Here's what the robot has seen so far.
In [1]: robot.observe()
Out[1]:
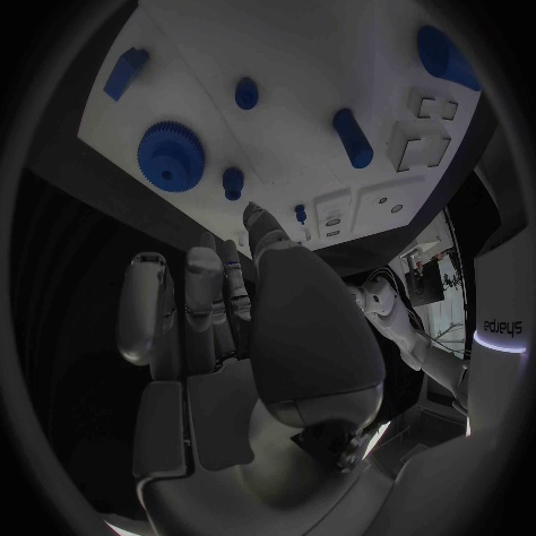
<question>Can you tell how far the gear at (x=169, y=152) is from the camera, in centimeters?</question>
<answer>9.2 cm.</answer>
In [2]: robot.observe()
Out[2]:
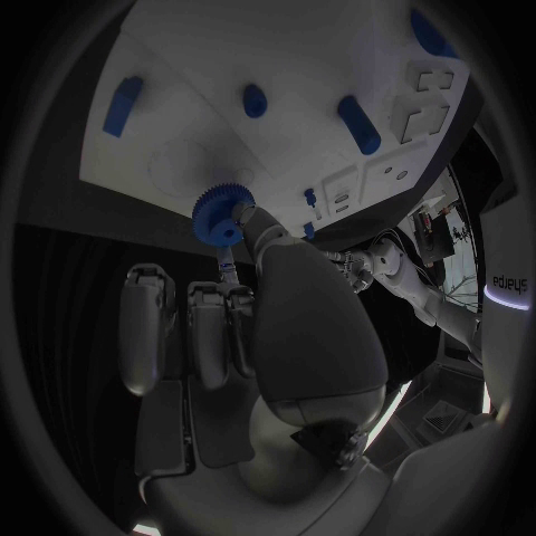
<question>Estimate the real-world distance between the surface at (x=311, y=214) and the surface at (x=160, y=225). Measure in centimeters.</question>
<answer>25.5 cm.</answer>
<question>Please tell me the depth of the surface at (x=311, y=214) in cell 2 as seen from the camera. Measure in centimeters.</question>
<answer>27.1 cm.</answer>
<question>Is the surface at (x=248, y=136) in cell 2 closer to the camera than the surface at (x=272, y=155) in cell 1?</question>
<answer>Yes.</answer>
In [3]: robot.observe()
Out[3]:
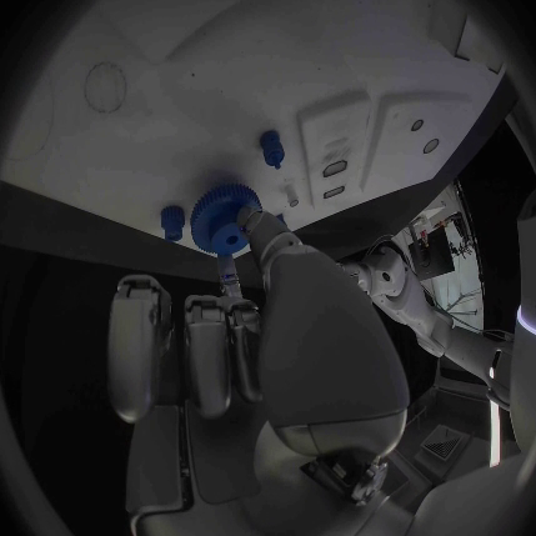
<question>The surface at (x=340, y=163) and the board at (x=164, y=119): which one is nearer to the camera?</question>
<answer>The board at (x=164, y=119).</answer>
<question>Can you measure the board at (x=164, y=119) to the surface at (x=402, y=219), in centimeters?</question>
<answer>51.2 cm.</answer>
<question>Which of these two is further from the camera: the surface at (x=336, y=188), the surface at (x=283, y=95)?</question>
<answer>The surface at (x=336, y=188).</answer>
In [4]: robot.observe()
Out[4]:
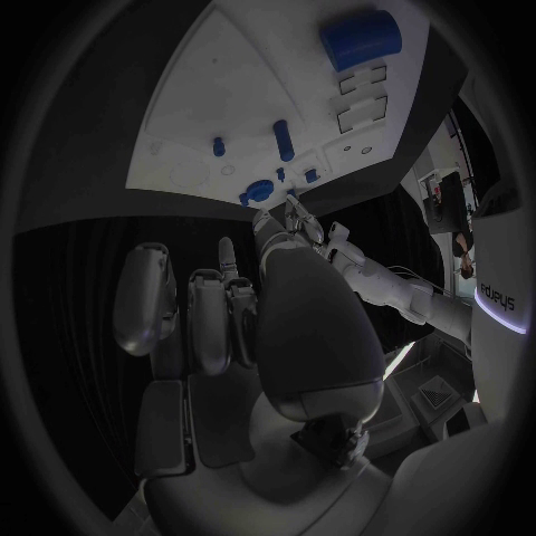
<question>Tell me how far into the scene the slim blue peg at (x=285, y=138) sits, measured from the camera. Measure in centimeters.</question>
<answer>14.1 cm.</answer>
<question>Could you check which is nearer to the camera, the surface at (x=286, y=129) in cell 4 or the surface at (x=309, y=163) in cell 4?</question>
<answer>The surface at (x=286, y=129) in cell 4.</answer>
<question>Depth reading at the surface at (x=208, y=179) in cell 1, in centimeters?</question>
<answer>14.5 cm.</answer>
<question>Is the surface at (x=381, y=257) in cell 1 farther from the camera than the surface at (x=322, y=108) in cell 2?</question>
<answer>Yes.</answer>
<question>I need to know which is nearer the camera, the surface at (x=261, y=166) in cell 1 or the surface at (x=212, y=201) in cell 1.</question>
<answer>The surface at (x=261, y=166) in cell 1.</answer>
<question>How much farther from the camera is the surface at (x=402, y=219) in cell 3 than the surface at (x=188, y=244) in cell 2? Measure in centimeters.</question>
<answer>10.5 cm.</answer>
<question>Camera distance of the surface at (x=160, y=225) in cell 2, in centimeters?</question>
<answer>17.7 cm.</answer>
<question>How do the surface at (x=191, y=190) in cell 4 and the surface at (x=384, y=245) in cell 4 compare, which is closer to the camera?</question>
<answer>The surface at (x=191, y=190) in cell 4.</answer>
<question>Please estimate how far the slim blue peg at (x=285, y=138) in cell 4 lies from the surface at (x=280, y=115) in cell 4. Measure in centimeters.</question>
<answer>2.3 cm.</answer>
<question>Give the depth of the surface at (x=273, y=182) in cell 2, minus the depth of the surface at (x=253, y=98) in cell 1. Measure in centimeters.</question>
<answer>10.6 cm.</answer>
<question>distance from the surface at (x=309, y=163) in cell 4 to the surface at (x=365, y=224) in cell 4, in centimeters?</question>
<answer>109.9 cm.</answer>
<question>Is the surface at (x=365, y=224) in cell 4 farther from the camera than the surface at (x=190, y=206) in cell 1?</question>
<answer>Yes.</answer>
